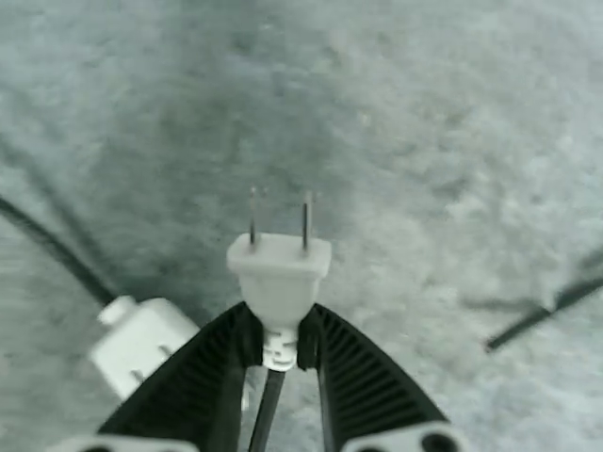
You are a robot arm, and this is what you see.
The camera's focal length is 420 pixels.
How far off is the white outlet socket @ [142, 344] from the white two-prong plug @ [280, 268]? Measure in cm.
Best guess: 7.4 cm.

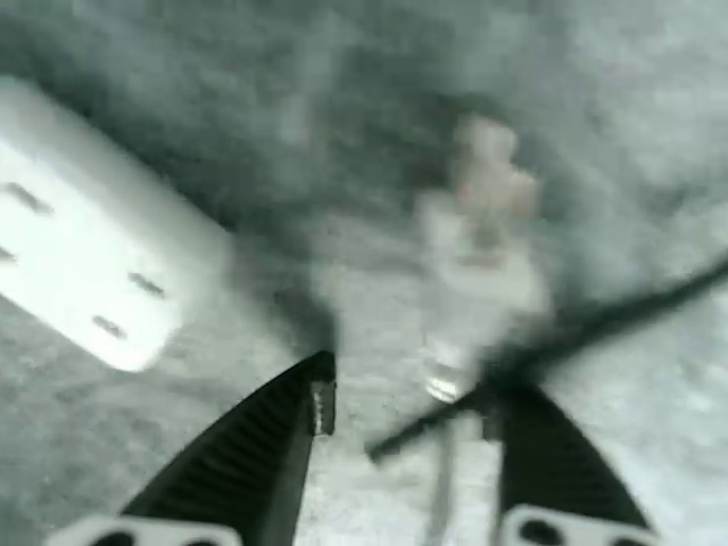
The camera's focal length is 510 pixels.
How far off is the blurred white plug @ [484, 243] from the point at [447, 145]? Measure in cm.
Best guess: 2.0 cm.

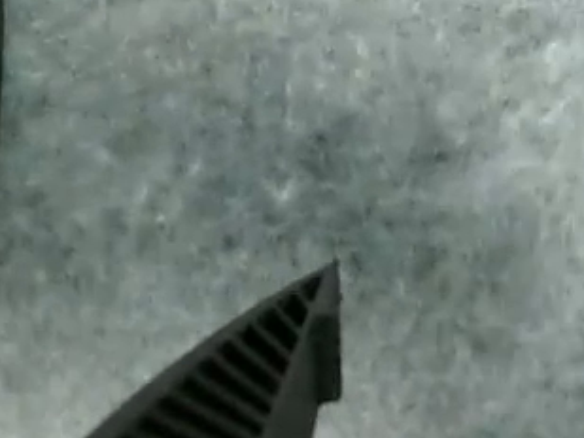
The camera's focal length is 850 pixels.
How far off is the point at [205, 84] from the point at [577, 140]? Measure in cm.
Best guess: 8.2 cm.

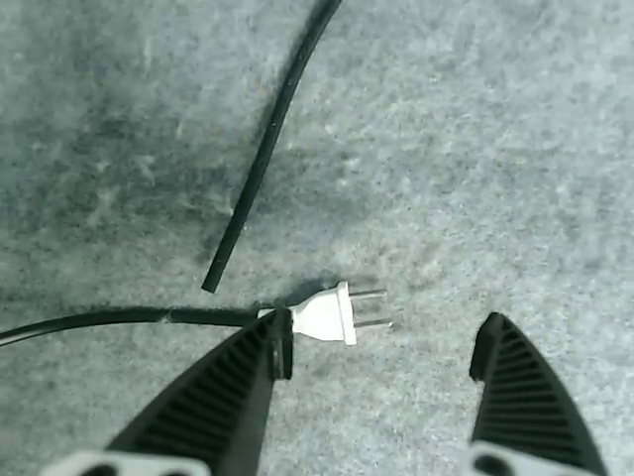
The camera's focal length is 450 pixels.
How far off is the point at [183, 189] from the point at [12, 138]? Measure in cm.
Best guess: 7.1 cm.

